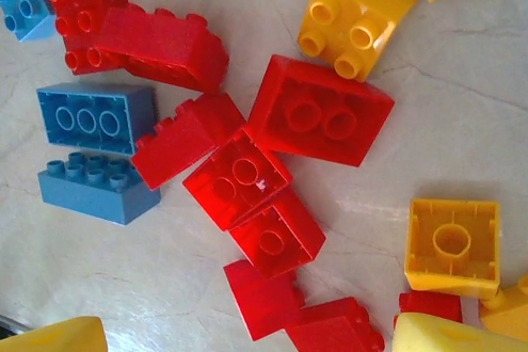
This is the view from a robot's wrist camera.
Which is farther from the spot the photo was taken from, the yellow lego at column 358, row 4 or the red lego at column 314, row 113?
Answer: the red lego
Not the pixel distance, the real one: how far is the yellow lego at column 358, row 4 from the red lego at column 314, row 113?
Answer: 1.6 in
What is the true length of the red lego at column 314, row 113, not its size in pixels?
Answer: 2.0 in
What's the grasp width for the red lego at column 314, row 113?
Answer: 1.3 in
